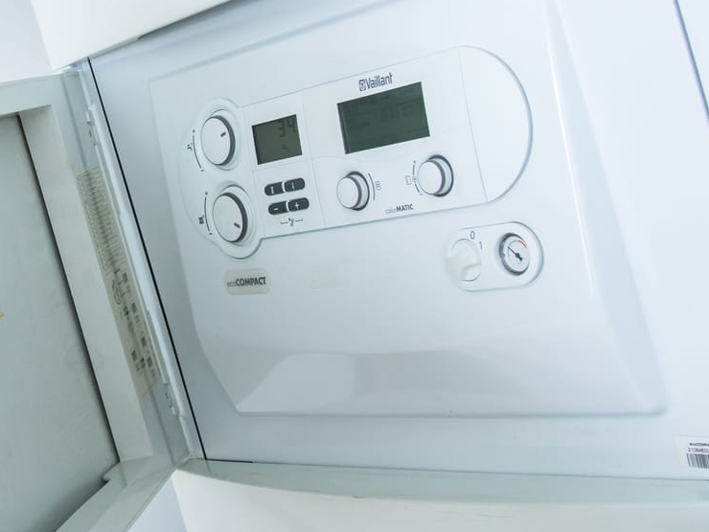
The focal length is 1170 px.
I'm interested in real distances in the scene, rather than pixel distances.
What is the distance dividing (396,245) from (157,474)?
1.08ft

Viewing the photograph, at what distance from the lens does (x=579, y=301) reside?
794mm

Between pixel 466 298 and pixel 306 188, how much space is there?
15cm

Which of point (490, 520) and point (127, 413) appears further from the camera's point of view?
point (127, 413)

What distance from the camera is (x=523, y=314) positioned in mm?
820

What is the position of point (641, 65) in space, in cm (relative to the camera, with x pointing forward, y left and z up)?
(73, -17, 12)

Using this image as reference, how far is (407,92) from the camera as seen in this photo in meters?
0.83

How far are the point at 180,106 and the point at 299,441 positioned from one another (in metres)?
0.30

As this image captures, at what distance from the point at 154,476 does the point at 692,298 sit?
0.49m

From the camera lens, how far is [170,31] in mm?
963

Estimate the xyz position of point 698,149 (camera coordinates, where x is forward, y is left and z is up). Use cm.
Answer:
(73, -20, 7)

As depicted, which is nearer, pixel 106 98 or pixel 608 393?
pixel 608 393

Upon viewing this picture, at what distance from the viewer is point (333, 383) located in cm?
94

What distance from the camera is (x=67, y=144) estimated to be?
3.35 ft

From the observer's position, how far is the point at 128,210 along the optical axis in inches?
41.3

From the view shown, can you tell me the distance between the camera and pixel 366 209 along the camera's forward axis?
0.87 metres

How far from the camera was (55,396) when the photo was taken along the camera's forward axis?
993 millimetres

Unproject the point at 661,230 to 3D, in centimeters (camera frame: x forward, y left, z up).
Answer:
(76, -19, 2)

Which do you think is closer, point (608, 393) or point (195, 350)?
point (608, 393)

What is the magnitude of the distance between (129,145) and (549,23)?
42 centimetres

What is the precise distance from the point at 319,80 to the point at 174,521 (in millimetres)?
592
